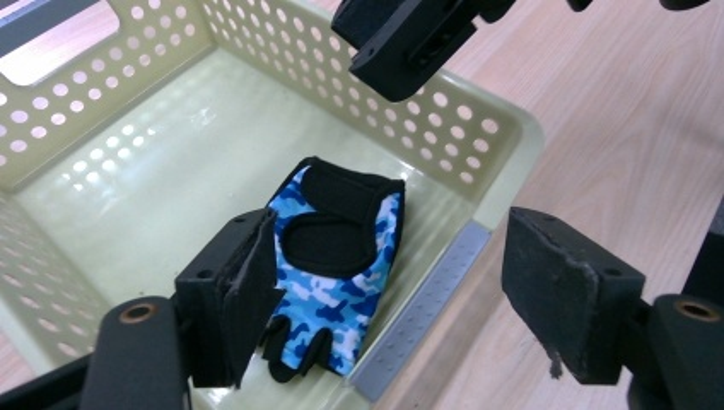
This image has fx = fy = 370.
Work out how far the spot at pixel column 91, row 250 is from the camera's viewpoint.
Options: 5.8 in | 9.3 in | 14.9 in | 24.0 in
9.3 in

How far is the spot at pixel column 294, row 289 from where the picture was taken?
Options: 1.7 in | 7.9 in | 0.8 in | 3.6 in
7.9 in

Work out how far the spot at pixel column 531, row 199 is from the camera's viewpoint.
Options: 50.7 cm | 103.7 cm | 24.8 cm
24.8 cm

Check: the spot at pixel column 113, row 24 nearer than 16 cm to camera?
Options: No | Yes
No

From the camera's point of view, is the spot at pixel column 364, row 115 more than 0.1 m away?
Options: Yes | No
Yes

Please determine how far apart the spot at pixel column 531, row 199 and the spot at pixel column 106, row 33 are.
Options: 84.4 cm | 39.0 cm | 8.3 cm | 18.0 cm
39.0 cm

